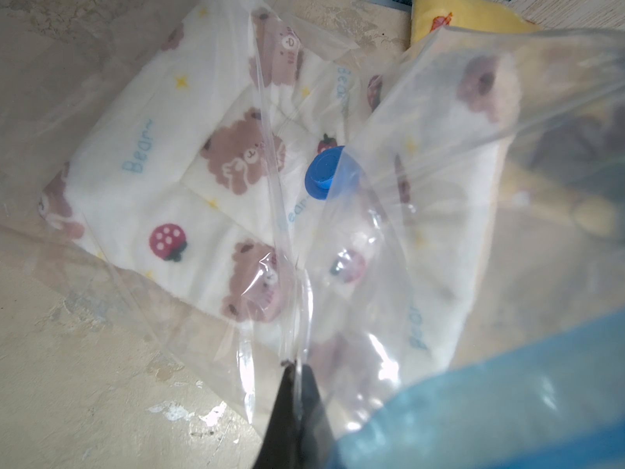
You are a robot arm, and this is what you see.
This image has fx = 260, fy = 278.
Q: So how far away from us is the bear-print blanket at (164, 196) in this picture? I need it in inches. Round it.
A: 9 in
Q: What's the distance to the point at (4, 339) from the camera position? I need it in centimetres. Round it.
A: 22 cm
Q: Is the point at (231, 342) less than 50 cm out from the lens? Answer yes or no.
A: yes
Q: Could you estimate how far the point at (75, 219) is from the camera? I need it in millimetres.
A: 227 mm
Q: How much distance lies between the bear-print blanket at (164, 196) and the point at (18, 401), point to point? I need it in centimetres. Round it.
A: 21 cm
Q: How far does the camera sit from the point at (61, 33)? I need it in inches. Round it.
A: 10 in
